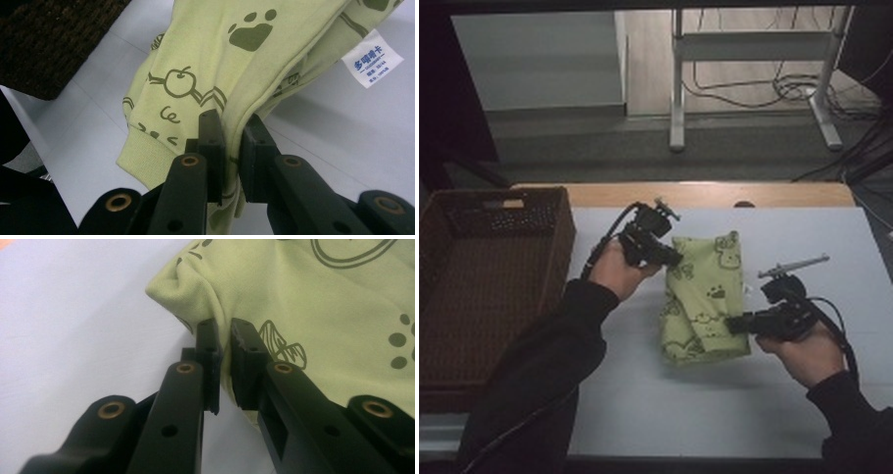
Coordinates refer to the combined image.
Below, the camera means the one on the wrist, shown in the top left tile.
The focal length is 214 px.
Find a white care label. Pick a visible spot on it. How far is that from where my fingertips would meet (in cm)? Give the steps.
Where the fingertips would meet: pixel (224, 129), depth: about 11.2 cm
White care label: pixel (372, 58), depth: about 17.0 cm
Ahead = object depth - fingertip depth = 17.0 - 11.2 = 5.8 cm
Right of the fingertips: about 12.4 cm
Down from the fingertips: about -5.4 cm
Straight-line distance = sqrt(ahead^2 + right^2 + down^2) = sqrt(5.8^2 + 12.4^2 + (-5.4)^2) = 14.7 cm
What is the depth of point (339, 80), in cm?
17.4
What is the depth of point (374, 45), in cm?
17.3
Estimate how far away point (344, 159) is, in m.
0.155
